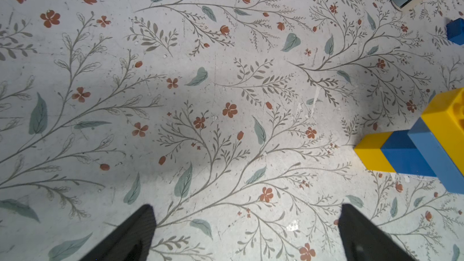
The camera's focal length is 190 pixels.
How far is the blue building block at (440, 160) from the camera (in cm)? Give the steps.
True size ≈ 1.7 cm
Endpoints: (431, 167), (448, 155)
Size in pixels = √((448 - 431)² + (167 - 155)²) = 21 px
Distance from the camera = focal length · true size / size in pixels = 190 · 1.7 / 21 = 15.4 cm
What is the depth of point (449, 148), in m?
0.156
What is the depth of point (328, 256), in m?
0.215
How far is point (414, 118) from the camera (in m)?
0.289
